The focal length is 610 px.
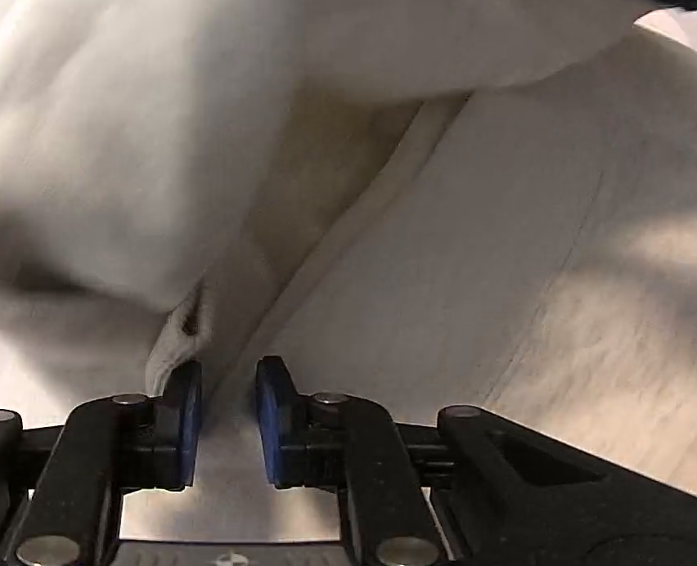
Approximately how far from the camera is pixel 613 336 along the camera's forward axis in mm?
214

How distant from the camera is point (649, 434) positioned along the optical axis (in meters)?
0.20

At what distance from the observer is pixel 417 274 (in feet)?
0.74

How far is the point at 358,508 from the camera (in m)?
0.07

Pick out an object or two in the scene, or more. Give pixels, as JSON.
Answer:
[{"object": "white garment", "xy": [159, 24]}]

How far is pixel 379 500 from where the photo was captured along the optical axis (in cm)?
7.6

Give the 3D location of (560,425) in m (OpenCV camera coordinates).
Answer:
(0.074, 0.049, 0.198)

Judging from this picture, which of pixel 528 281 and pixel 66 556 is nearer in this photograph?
pixel 66 556

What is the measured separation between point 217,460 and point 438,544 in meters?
0.14

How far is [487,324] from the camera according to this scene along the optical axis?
21.5 centimetres

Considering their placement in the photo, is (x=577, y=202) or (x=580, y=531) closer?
(x=580, y=531)

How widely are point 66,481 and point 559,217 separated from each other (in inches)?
8.46

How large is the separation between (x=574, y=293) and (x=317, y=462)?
0.500ft

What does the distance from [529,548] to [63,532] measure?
5.3cm

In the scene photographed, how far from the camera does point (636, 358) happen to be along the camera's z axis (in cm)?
20.9

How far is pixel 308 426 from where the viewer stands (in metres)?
0.11

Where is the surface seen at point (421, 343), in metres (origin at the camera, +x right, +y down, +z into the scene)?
(0.025, 0.021, 0.209)
